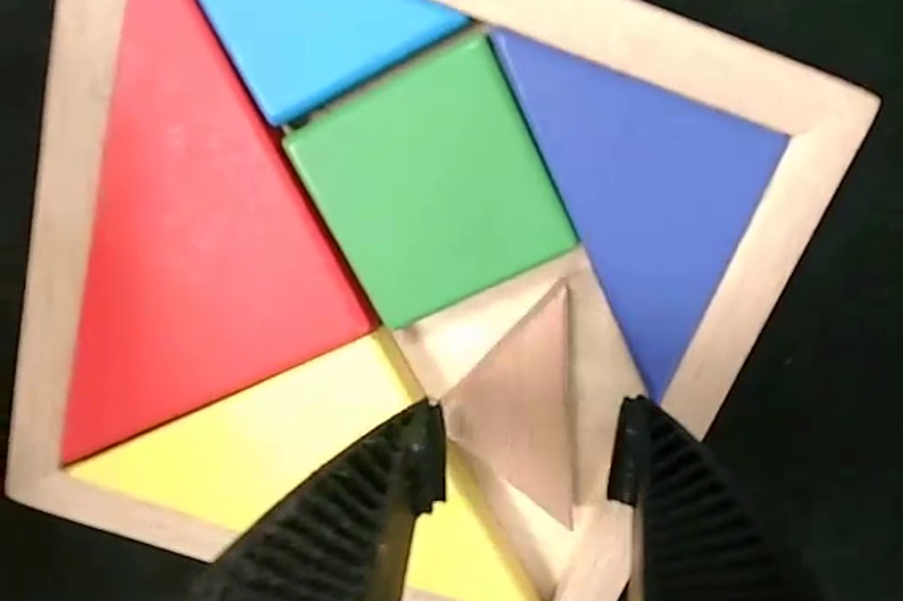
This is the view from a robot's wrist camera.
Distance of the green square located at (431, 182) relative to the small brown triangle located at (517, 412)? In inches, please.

1.7in.

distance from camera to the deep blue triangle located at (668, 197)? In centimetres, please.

11.7cm.

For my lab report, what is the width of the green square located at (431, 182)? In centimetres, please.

3.6cm.

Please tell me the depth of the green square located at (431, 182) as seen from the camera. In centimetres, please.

11.5cm.

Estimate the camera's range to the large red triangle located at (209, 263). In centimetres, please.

12.2cm.

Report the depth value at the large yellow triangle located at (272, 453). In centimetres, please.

13.6cm.

